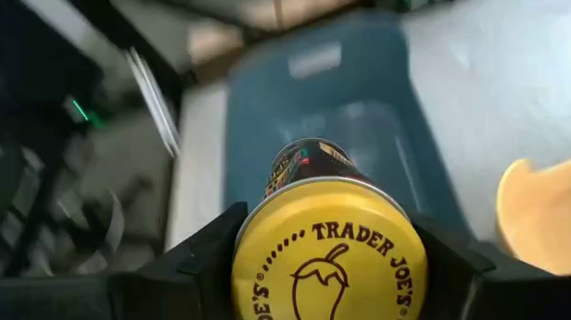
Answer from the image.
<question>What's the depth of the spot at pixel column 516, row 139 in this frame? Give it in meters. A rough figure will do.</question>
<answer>Approximately 0.31 m</answer>
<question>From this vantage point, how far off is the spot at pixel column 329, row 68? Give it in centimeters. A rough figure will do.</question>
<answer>Approximately 34 cm</answer>
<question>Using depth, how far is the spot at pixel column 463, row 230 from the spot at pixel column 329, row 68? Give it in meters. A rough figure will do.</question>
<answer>Approximately 0.21 m</answer>
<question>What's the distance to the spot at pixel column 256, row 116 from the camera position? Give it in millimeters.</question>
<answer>Approximately 358 mm</answer>
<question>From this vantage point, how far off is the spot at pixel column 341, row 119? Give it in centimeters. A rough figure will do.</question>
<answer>Approximately 38 cm</answer>
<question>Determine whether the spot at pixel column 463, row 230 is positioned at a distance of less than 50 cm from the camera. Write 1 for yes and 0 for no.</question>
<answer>1</answer>
